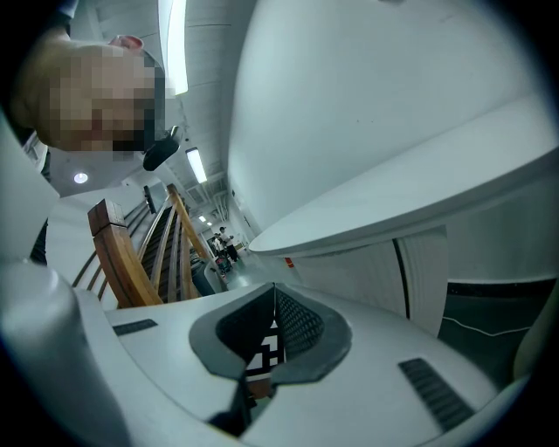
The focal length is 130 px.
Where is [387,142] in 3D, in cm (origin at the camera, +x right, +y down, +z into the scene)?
(41.0, -30.8, 37.2)

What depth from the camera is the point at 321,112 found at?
1.659ft

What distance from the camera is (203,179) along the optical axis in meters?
2.343

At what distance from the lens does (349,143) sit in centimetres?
49.9

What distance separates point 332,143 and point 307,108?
0.233m

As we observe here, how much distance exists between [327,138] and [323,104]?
166 millimetres

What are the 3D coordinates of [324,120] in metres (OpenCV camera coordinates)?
(0.217, -0.496, 0.525)

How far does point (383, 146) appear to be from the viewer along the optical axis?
39.0 centimetres

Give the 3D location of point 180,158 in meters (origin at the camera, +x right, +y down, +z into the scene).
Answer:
(-1.713, -1.131, 1.839)

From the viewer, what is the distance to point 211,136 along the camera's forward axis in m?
1.824

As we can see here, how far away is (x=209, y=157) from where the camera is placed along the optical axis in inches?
88.39

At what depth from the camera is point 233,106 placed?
1090 mm

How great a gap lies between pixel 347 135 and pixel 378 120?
15.4cm

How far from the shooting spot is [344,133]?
0.489 m

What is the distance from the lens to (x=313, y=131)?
1.996ft
